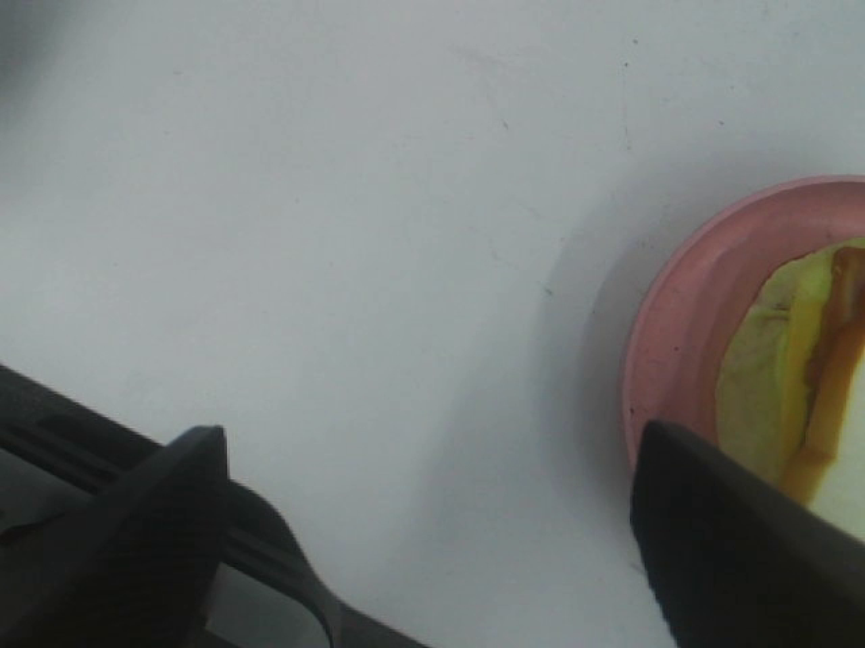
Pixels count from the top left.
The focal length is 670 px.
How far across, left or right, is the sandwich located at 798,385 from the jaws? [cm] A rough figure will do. Right 16 centimetres
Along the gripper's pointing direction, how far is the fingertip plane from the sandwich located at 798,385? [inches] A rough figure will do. Roughly 6 inches
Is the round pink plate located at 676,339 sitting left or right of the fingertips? Right
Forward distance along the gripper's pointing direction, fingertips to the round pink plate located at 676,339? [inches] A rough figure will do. Roughly 7 inches
